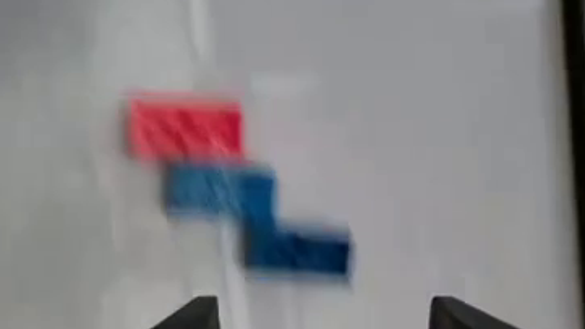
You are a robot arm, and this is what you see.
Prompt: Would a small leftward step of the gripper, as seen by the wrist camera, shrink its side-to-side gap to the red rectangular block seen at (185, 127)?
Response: Yes

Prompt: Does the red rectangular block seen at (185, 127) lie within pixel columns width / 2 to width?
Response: No

